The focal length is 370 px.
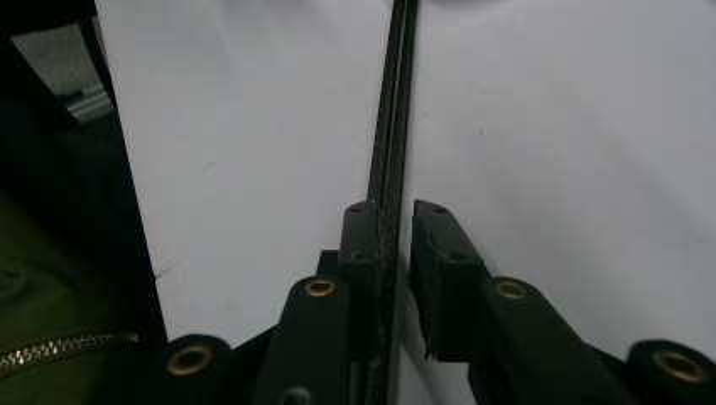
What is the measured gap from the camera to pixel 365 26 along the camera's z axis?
0.167 metres

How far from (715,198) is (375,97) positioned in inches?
4.66

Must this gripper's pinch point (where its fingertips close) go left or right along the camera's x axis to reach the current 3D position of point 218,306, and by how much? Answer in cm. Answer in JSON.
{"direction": "left", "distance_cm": 5.6}

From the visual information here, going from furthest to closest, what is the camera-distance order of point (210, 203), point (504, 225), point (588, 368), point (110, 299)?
point (110, 299) > point (210, 203) > point (504, 225) > point (588, 368)

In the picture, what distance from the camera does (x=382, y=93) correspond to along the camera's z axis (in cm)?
14.7

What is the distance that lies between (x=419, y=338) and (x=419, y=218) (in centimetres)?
3.6

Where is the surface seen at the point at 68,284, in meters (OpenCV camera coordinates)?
(-0.129, 0.037, 0.163)

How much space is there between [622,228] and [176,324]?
0.149 meters

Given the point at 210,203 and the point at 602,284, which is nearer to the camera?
the point at 602,284

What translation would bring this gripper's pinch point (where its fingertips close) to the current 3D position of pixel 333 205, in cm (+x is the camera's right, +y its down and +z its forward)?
(-1.8, -0.6, 2.1)

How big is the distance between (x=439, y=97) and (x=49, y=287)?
18.5 centimetres

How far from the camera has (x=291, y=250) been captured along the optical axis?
0.128m

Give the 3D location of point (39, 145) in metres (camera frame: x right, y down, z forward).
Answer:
(-0.199, -0.035, 0.228)

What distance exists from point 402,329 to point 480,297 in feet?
0.122

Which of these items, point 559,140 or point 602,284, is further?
point 559,140

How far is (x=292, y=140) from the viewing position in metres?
0.147

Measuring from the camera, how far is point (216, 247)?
13.3 centimetres

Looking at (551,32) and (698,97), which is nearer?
(698,97)

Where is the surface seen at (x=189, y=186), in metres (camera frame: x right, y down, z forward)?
(-0.067, -0.006, 0.146)

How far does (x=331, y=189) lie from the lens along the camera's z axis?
0.445 ft

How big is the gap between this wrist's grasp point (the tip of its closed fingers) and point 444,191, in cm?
2.9

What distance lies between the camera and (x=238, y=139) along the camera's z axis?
0.499ft

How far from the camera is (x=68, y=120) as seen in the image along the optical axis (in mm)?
312

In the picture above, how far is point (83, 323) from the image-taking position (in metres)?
0.156

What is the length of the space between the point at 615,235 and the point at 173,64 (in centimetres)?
19.6

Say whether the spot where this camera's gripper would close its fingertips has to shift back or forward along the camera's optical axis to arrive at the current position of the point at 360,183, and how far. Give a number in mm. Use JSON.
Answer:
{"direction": "forward", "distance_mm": 23}

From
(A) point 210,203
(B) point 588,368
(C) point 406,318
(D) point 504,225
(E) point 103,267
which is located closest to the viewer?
(B) point 588,368
